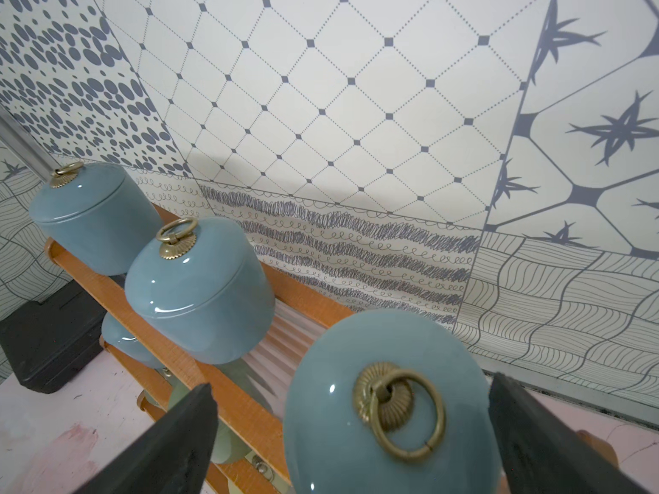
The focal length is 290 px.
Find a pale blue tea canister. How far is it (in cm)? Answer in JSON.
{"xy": [197, 286], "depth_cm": 16.4}
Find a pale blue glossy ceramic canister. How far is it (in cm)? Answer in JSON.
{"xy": [90, 208], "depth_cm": 23.3}
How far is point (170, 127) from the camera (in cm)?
37.7
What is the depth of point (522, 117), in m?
0.219
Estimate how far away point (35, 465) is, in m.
0.441
